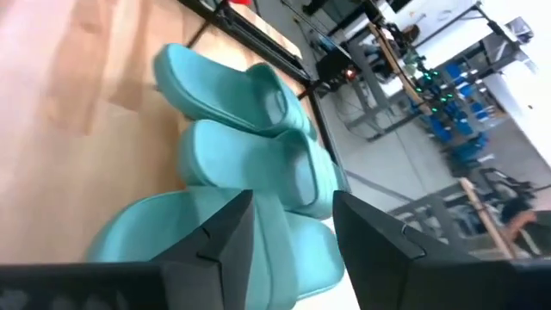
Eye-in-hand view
nearer to lens (pixel (157, 232) / pixel (135, 271)) - pixel (135, 271)
farther target (pixel (340, 130), pixel (170, 185)) - pixel (340, 130)
nearest pick (pixel (251, 164), pixel (227, 25)) - pixel (251, 164)
pixel (75, 65) camera distance - 11.3 inches
pixel (75, 65) → pixel (170, 185) length - 6.2 inches
